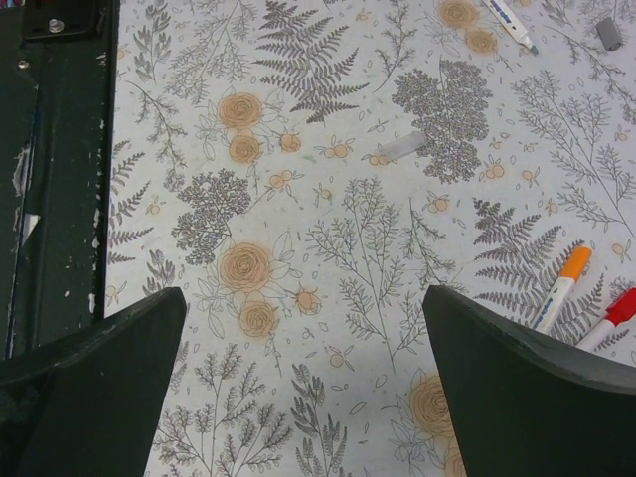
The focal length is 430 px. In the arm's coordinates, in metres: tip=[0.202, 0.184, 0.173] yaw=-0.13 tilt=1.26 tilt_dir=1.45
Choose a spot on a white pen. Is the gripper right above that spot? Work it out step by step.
White pen: pixel (508, 22)
Going straight down, the gripper lands at: (308, 358)
Error right in the image ~ 0.192 m
Error up in the image ~ 0.312 m
Image right, in the arm's axes = (cos(yaw), sin(yaw)) = (cos(-0.13), sin(-0.13)) = (0.992, -0.130)
Image up, in the arm's axes = (-sin(yaw), cos(yaw)) = (0.130, 0.992)
Move = error right * image right + error up * image up = 0.192 * (0.992, -0.130) + 0.312 * (0.130, 0.992) = (0.231, 0.285) m
New position = tip + move = (0.202, 0.184) + (0.231, 0.285) = (0.433, 0.469) m
Distance to move = sqrt(0.231**2 + 0.285**2) = 0.367 m
Lined up (within 0.02 m)? 0.367 >= 0.02, so no
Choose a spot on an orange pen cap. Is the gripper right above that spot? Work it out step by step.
Orange pen cap: pixel (575, 265)
Going straight down, the gripper lands at: (308, 358)
Error right in the image ~ 0.199 m
Error up in the image ~ 0.065 m
Image right, in the arm's axes = (cos(yaw), sin(yaw)) = (cos(-0.13), sin(-0.13)) = (0.992, -0.130)
Image up, in the arm's axes = (-sin(yaw), cos(yaw)) = (0.130, 0.992)
Move = error right * image right + error up * image up = 0.199 * (0.992, -0.130) + 0.065 * (0.130, 0.992) = (0.206, 0.039) m
New position = tip + move = (0.202, 0.184) + (0.206, 0.039) = (0.408, 0.223) m
Distance to move = sqrt(0.206**2 + 0.039**2) = 0.210 m
Lined up (within 0.02 m)? 0.210 >= 0.02, so no
